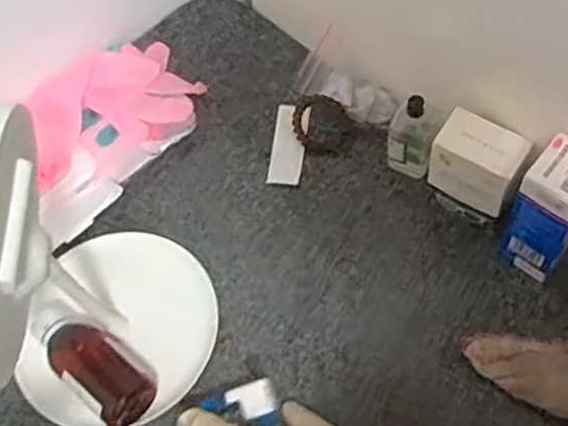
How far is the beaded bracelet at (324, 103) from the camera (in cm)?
67.9
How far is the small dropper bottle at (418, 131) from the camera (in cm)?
63.2
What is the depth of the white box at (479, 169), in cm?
58.2
